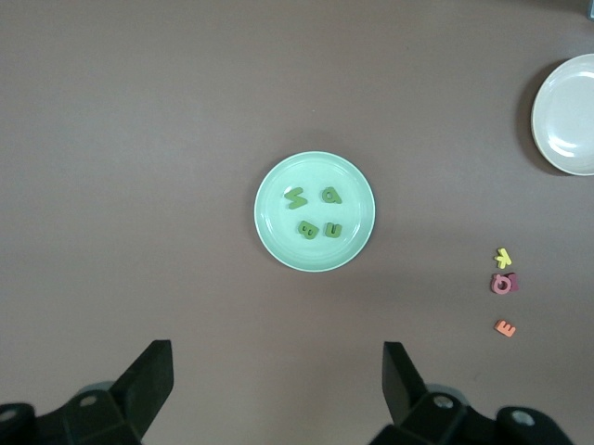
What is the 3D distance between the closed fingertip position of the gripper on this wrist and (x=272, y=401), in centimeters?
56.1

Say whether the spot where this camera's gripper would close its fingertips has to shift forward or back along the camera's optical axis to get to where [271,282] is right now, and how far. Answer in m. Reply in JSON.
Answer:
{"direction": "forward", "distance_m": 0.467}

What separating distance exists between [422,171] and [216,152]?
35.3 cm

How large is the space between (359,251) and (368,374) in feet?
0.757

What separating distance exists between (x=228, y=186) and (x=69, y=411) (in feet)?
1.721

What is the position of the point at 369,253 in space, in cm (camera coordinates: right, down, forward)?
(12.3, 4.8, 63.3)

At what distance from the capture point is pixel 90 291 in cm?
61.9

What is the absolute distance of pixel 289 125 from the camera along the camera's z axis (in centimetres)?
60.1

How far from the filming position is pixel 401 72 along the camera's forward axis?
0.600 m

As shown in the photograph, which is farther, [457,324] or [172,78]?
[457,324]

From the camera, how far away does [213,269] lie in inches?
24.56

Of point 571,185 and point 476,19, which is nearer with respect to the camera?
point 476,19

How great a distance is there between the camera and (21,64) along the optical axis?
1.872 ft

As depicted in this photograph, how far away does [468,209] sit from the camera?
2.073ft

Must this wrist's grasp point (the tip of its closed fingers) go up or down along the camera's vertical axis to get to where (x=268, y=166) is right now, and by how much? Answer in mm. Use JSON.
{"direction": "up", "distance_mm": 164}

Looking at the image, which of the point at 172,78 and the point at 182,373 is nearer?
the point at 172,78

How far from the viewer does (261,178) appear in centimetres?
60.9

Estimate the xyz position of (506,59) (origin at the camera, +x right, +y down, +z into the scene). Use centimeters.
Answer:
(35.0, -28.3, 60.5)

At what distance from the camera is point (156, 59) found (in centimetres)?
57.9

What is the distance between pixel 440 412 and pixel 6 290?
748mm

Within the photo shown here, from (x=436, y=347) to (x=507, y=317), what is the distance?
0.464 feet

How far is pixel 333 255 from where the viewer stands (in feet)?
2.023

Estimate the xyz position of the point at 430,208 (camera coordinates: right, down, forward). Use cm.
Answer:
(22.8, -3.2, 62.8)

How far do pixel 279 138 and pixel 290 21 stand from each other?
18.8cm

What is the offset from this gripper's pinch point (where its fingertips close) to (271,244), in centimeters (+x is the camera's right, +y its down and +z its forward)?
(-3.7, -3.2, 44.0)
